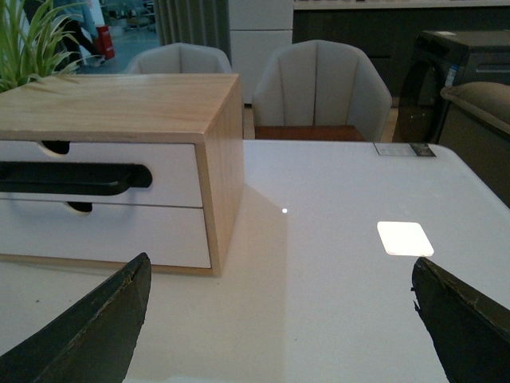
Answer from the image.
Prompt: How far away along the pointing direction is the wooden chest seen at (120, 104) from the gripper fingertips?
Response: That'd be 0.336 meters.

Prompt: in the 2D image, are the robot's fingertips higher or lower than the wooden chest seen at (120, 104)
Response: In the 2D image, the robot's fingertips appear lower than the wooden chest seen at (120, 104).

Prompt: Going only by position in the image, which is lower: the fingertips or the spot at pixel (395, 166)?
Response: In the image, the fingertips appear lower than the spot at pixel (395, 166).

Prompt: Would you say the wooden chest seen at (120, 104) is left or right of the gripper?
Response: From what I can see, left.

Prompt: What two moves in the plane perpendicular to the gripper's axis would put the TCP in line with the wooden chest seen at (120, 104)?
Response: Shift 0.183 meters left and 0.034 meters down.

